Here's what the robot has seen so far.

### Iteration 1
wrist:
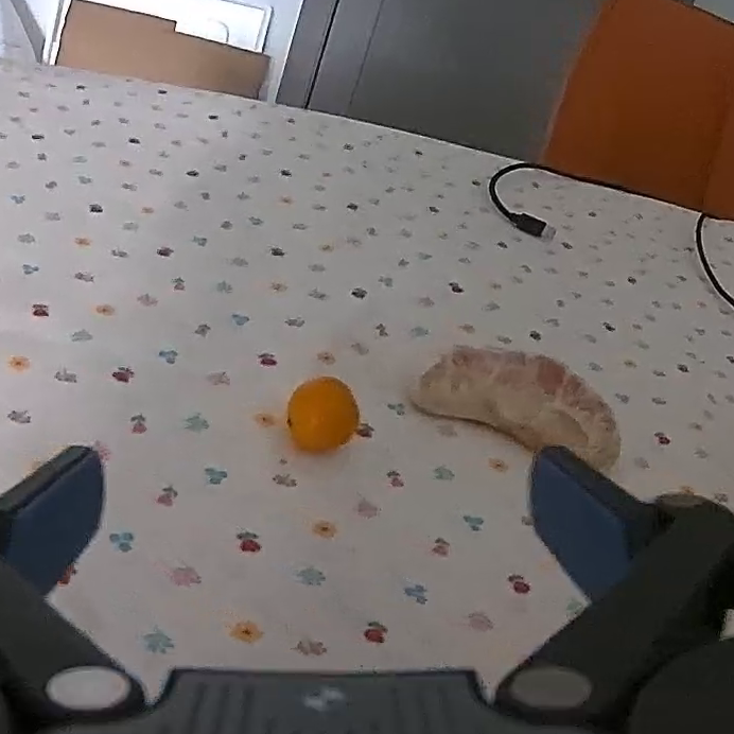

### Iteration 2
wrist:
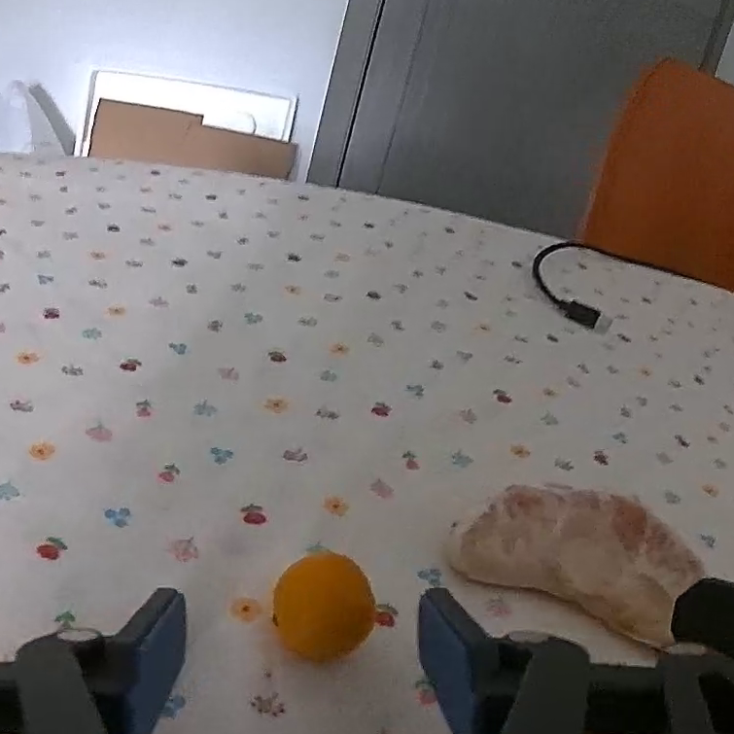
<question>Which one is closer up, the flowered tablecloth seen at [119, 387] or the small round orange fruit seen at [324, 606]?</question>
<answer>the small round orange fruit</answer>
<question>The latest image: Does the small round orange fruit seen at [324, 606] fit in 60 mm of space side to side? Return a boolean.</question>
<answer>true</answer>
